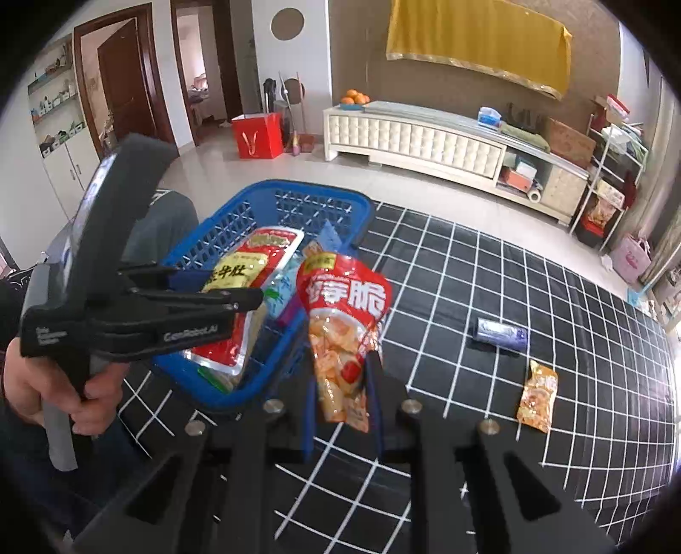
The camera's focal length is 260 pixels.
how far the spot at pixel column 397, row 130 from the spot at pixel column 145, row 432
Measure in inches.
66.1 inches
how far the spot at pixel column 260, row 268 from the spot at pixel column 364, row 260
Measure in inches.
8.7 inches
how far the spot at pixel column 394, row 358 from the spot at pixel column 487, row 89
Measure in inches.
70.6 inches
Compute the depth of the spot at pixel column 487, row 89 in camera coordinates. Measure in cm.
108.8 centimetres
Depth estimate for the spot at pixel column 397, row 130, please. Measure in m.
1.322 metres
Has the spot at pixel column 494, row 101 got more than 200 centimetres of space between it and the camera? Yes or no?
no
